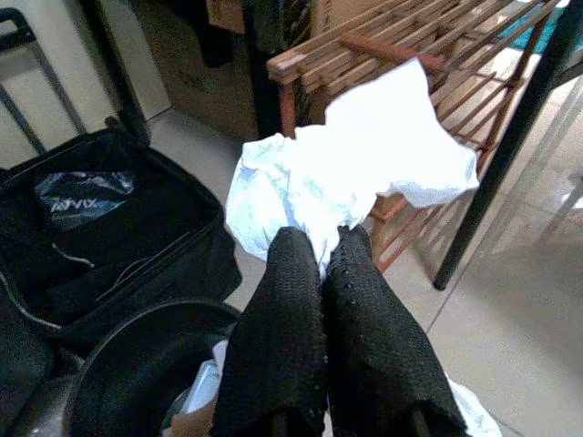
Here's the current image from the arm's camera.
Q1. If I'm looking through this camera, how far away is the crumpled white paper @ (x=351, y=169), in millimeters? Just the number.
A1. 105

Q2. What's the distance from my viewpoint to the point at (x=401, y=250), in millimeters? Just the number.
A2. 800

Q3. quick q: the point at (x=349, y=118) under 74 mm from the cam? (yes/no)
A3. No.

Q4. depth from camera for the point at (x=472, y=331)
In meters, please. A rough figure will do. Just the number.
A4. 0.70

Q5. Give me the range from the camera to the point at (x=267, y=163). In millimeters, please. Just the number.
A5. 107

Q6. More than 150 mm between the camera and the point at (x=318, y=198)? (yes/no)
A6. No.

